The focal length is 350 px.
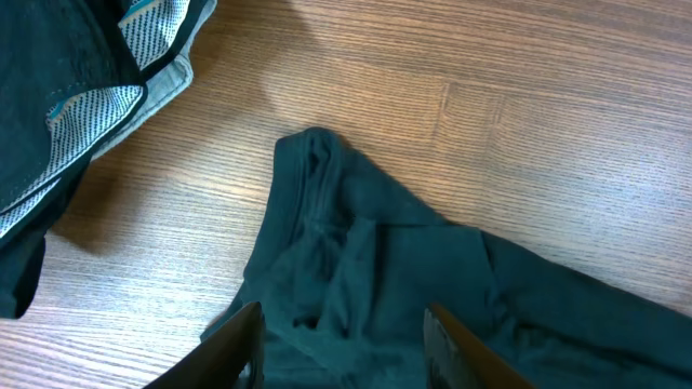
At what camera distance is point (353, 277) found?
0.764 ft

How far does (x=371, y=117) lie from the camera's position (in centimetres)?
22.0

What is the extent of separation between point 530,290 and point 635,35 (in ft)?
0.572

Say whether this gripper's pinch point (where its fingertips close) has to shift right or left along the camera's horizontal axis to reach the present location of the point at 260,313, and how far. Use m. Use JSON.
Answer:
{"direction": "left", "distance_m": 0.021}

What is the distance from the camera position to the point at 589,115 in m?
0.223

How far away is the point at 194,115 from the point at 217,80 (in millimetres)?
26

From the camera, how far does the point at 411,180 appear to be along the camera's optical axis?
0.229 m

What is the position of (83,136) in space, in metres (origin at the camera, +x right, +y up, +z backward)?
(-0.113, 0.026, -0.150)

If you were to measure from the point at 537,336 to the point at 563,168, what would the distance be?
0.118 metres

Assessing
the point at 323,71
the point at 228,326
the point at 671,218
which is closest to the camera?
the point at 228,326

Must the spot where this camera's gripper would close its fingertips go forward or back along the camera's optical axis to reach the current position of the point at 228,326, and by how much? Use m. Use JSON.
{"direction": "back", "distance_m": 0.019}

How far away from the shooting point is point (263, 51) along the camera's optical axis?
0.211 meters

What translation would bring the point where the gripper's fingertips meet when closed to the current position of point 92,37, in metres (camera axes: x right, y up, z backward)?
(-0.088, 0.090, -0.027)

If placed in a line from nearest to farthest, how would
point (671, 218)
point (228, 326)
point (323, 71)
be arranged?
point (228, 326), point (323, 71), point (671, 218)

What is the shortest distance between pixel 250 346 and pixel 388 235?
6.32 inches

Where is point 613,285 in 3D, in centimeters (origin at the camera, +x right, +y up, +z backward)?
(19.0, -6.4, -24.7)

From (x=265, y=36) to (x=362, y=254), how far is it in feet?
0.487

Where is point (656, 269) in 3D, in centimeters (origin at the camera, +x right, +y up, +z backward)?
(21.9, -5.2, -24.5)

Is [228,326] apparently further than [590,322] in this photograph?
No

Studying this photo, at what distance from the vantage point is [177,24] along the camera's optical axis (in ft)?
0.480

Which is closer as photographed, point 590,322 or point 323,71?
point 323,71

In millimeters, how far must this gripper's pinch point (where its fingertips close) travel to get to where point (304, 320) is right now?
150

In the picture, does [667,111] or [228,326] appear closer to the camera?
[228,326]

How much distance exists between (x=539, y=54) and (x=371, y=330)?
206mm

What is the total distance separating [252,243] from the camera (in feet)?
0.767

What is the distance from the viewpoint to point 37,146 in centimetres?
14.3

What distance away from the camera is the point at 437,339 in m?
0.082
